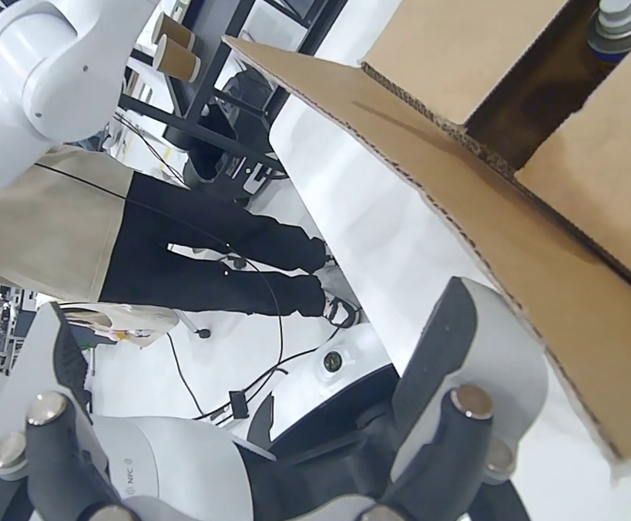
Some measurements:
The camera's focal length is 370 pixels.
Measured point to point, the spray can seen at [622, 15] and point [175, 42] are 850 mm apart.
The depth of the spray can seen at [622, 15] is 225 mm.
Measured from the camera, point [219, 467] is 505 mm away.
